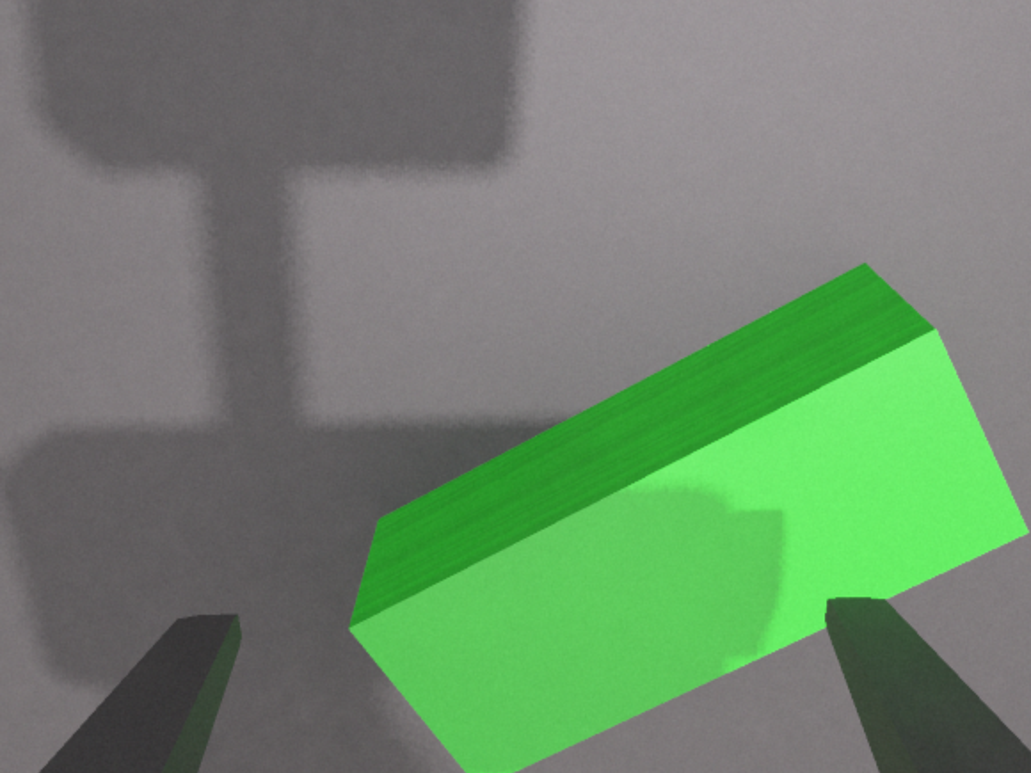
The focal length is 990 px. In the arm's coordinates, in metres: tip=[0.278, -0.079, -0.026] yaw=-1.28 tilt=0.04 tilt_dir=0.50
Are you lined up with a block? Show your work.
Block: at (683, 528)
Where the gripper would land: (535, 408)
Gap right in the image ≈ 0.023 m
Gap up in the image ≈ -0.006 m
Image right, in the arm's axes = (cos(yaw), sin(yaw)) = (cos(-1.28), sin(-1.28)) = (0.287, -0.958)
Image up, in the arm's axes = (-sin(yaw), cos(yaw)) = (0.958, 0.287)
Move = gap right × image right + gap up × image up = 0.023 × (0.287, -0.958) + (-0.006) × (0.958, 0.287) = (0.001, -0.024) m
New position = tip + move = (0.278, -0.079) + (0.001, -0.024) = (0.279, -0.103) m
Length of the move = √(0.001² + (-0.024)²) = 0.024 m
Lined up (within 0.02 m)? 0.024 ≥ 0.02, so no
